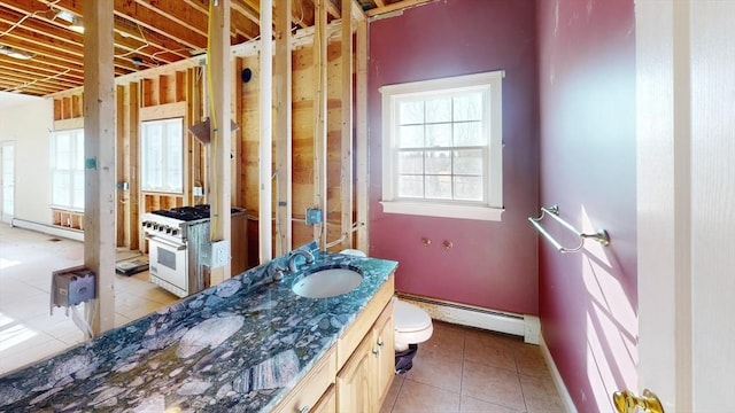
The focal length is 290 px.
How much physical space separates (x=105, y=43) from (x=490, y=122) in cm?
237

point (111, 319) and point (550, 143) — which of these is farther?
point (550, 143)

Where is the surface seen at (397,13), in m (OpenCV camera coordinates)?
(0.28, -1.79, 2.67)

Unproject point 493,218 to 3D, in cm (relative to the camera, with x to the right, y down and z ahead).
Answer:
(106, 10, 242)

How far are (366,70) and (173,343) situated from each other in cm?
262

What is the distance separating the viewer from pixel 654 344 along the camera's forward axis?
495 mm

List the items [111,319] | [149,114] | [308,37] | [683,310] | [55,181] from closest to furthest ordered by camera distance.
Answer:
[683,310], [111,319], [308,37], [149,114], [55,181]

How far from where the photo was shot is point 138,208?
445 cm

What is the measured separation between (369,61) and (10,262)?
5.64m

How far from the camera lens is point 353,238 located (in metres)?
2.92

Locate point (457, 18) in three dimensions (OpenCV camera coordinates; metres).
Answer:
(0.77, -1.60, 2.46)

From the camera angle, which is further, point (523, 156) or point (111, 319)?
point (523, 156)

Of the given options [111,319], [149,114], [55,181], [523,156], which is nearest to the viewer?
[111,319]

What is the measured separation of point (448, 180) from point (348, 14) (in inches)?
64.8

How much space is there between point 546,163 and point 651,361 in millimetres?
1854

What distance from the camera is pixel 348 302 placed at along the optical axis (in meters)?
1.22

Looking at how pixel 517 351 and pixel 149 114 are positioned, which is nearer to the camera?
pixel 517 351

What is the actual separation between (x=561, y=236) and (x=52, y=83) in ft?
24.8

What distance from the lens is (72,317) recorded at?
901mm

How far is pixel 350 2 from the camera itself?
7.86 feet

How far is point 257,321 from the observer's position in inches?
42.8

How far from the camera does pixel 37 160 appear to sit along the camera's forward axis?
18.9 feet

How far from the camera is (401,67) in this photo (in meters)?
2.68
